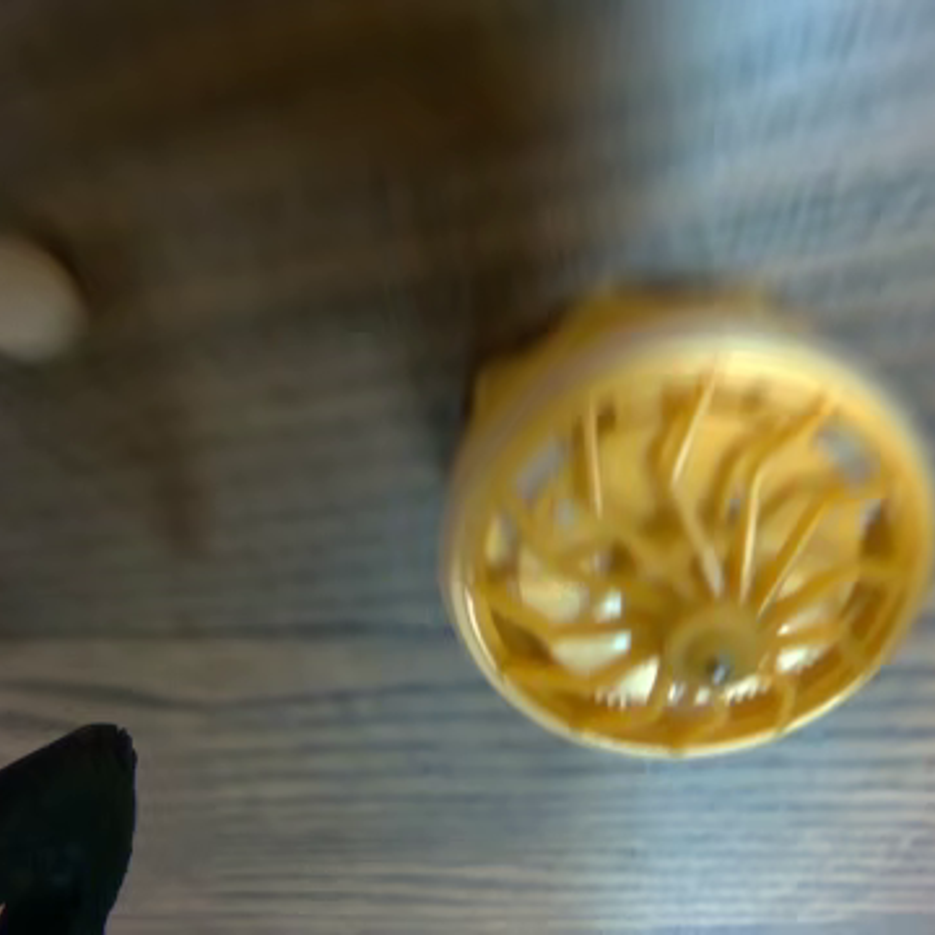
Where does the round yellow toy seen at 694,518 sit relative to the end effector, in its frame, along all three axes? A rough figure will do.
2 centimetres to the right / 3 centimetres up / 0 centimetres forward
